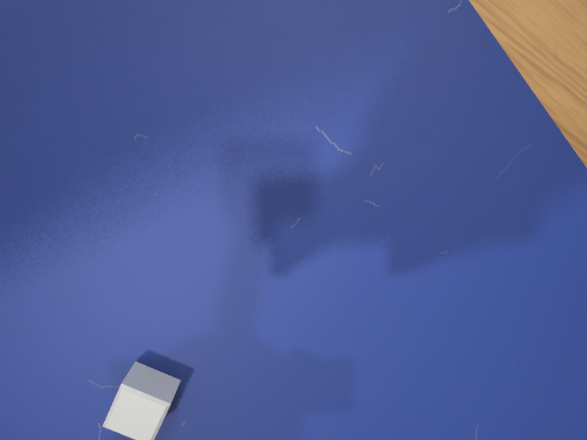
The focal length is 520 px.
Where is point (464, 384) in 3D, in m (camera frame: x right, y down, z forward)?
(0.080, 0.077, 0.241)

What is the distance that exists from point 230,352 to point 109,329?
0.055m

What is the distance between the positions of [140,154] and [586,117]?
187 millimetres

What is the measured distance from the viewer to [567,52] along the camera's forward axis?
21.0 cm

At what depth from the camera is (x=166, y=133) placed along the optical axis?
8.55 inches

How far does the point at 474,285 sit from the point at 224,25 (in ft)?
0.503

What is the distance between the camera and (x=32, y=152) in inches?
8.63

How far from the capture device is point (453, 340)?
0.774ft

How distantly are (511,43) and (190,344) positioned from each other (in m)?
0.188

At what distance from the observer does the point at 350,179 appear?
221 millimetres

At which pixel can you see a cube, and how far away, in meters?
[141,403], 0.219 meters

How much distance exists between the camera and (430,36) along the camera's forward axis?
0.684 ft

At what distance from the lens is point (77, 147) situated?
219 millimetres

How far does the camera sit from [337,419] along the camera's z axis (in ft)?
0.803

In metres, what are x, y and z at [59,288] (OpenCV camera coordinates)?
(-0.104, 0.031, 0.232)
